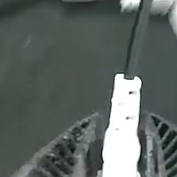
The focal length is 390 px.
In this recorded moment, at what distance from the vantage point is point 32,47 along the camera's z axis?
0.245 meters

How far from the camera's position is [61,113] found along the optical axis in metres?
0.229

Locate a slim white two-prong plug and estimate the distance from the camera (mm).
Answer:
(118, 162), 120 mm

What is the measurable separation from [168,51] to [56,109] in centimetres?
9.4

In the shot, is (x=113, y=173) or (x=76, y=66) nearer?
(x=113, y=173)

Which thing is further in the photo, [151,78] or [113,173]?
[151,78]

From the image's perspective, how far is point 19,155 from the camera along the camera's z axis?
212mm

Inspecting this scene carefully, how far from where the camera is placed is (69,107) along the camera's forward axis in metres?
0.232

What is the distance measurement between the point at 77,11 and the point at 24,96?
0.244 ft

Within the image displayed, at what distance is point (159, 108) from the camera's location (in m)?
0.247

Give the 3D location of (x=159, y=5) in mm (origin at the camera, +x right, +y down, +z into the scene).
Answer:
(51, -60, 277)

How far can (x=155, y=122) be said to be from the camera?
129 millimetres

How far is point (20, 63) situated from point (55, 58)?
2.1cm

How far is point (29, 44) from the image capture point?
24.6 cm

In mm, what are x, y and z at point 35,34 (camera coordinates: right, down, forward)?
(-32, -34, 250)

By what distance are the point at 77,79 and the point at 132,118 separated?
0.120m

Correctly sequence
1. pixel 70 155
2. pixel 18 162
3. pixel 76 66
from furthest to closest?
1. pixel 76 66
2. pixel 18 162
3. pixel 70 155

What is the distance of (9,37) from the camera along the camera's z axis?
0.245 meters
